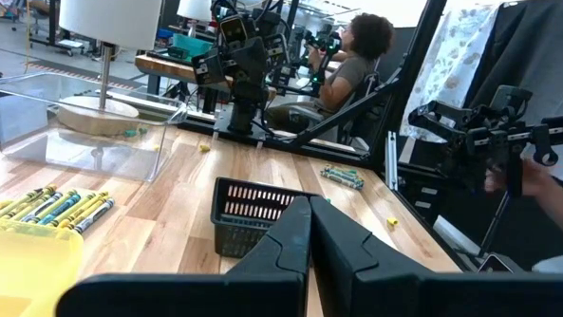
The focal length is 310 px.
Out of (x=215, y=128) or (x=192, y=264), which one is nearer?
(x=192, y=264)

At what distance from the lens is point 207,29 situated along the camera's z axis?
2441 mm

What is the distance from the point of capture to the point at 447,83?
249.3 cm

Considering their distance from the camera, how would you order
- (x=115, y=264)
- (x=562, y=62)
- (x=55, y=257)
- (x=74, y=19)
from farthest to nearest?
(x=562, y=62) > (x=74, y=19) > (x=115, y=264) > (x=55, y=257)

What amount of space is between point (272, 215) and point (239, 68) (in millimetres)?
295

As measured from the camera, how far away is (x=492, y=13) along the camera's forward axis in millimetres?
2278

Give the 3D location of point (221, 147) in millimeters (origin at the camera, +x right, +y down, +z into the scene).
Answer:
(-133, -24, 685)

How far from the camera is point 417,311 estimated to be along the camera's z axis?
0.040 metres

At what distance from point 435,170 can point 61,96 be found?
3.026 ft

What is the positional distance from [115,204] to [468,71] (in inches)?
105.62

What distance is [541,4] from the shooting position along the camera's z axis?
1992 mm

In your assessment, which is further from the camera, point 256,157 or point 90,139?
point 256,157

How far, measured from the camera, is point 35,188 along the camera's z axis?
0.385m

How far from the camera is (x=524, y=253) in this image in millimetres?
2011

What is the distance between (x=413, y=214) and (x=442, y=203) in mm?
300

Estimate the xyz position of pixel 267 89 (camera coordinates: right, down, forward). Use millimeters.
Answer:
(-33, -159, 713)

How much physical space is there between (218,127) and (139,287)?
0.726 m

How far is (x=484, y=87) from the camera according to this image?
221.3 cm

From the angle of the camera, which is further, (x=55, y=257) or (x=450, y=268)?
(x=450, y=268)

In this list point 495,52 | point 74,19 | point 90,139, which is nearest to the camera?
point 90,139

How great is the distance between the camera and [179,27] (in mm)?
2478

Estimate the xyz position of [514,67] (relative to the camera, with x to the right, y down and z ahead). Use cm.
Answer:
(159.1, -62.0, 207.6)

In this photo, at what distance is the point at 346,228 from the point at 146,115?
71.7 centimetres
